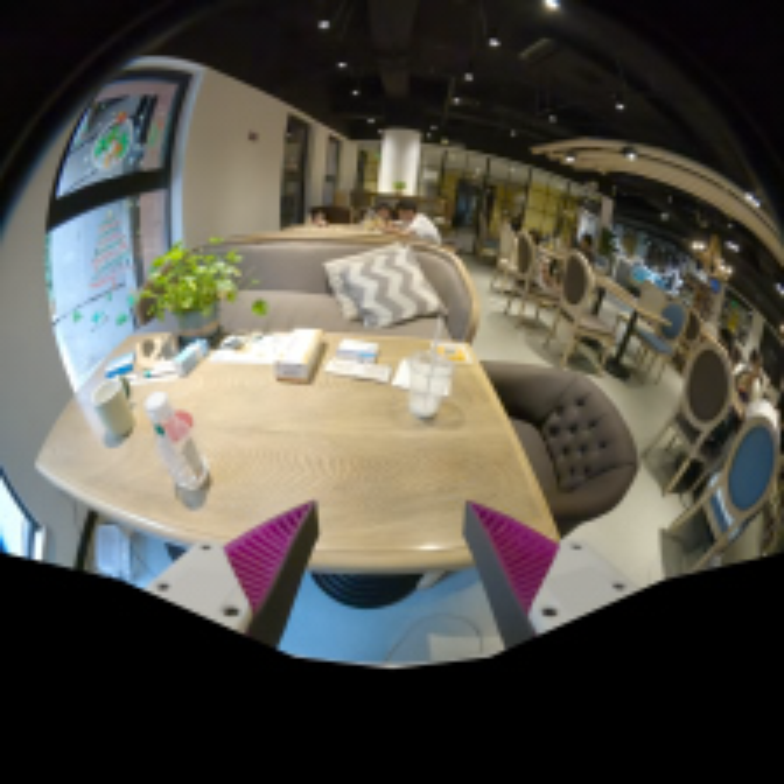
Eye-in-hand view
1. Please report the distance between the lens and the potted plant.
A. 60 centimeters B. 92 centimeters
A
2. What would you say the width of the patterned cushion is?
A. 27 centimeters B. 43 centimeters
B
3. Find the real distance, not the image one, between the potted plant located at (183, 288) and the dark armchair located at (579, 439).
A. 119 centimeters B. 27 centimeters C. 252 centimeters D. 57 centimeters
A
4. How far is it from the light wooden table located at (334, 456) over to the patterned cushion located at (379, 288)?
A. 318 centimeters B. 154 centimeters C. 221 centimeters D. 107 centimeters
D
